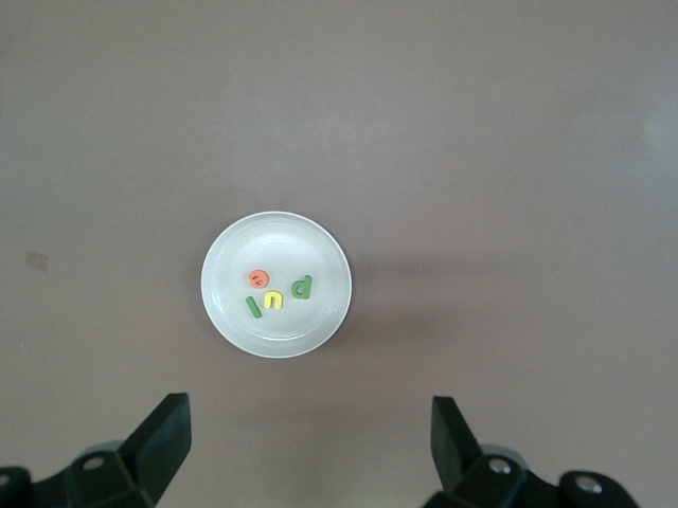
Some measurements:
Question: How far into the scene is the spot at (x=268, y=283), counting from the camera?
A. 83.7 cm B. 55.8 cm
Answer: B

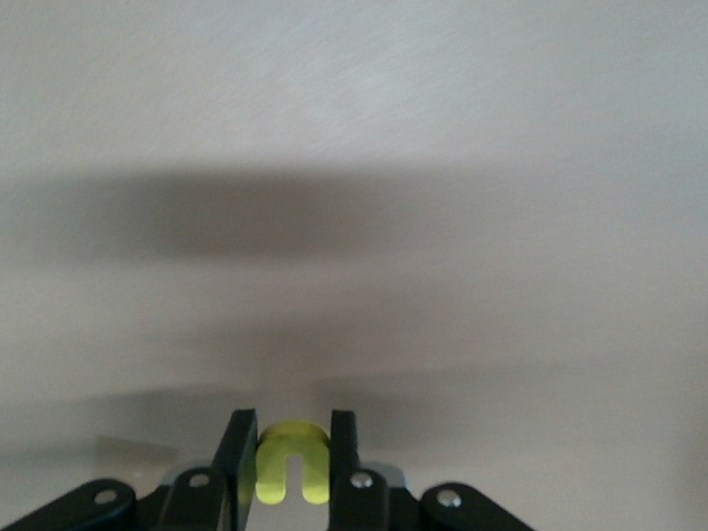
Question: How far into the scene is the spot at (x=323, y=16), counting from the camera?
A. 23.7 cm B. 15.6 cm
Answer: B

